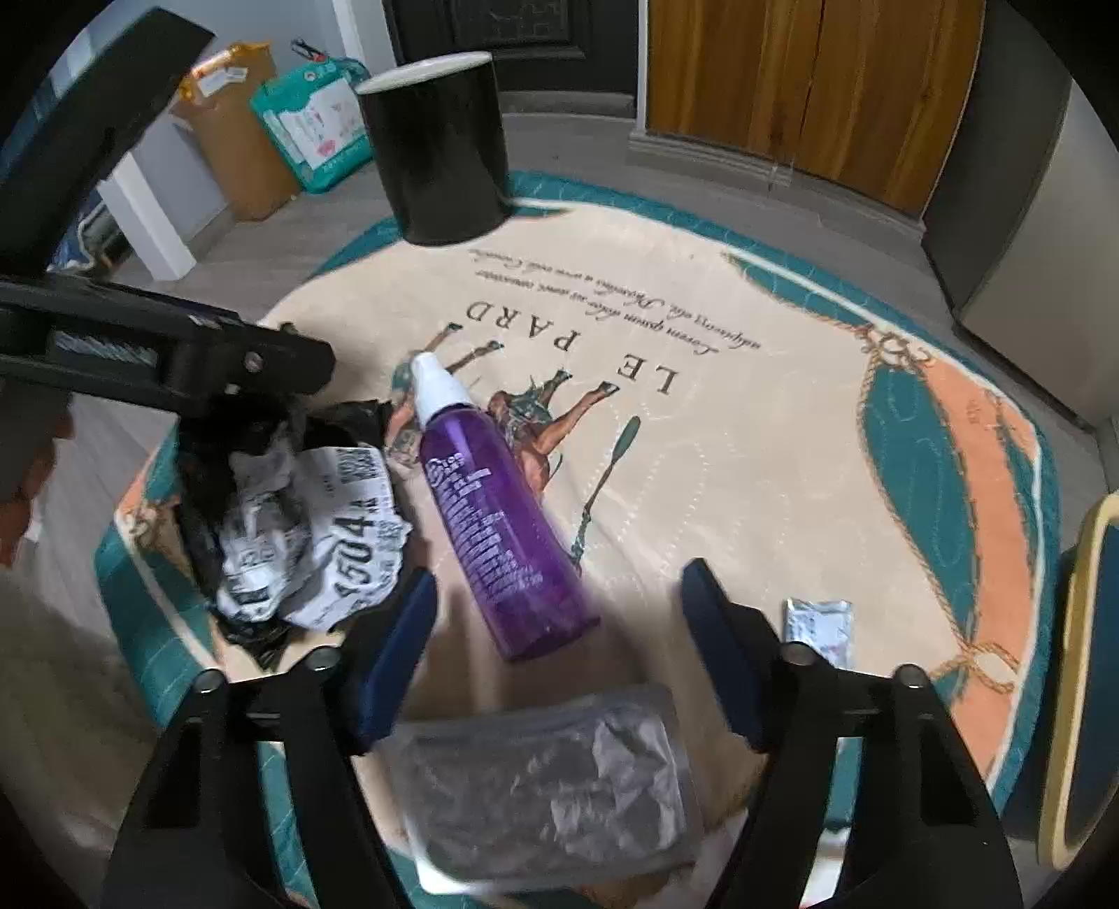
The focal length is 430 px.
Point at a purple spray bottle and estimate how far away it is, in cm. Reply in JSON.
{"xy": [526, 585], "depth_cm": 11.4}
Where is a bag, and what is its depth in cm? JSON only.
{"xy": [312, 152], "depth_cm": 72.2}
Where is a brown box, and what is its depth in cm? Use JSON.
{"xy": [254, 178], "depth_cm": 70.8}
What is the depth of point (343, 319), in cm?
21.2
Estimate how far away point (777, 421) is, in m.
0.168
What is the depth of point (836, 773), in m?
0.099
